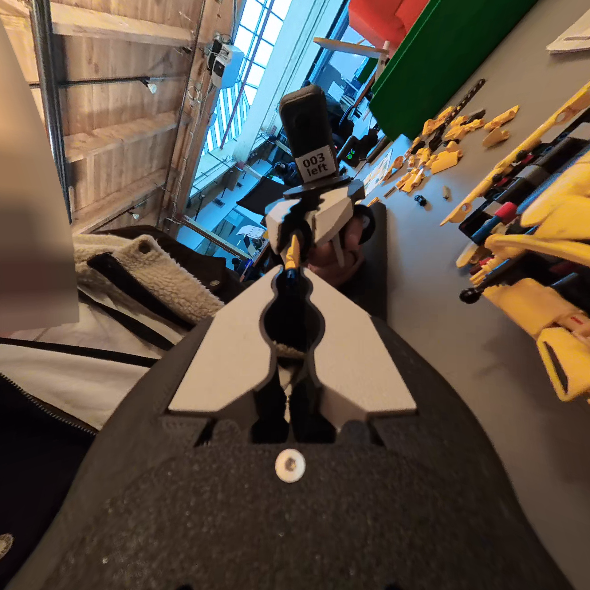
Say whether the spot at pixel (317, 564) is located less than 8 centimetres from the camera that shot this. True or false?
True
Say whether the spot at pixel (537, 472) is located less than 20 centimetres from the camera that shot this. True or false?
True
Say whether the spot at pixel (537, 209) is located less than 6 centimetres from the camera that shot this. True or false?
False
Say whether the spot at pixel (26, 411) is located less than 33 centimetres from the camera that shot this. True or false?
True
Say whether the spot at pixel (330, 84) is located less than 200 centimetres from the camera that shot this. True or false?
False
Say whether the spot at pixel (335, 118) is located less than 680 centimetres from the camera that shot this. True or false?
True
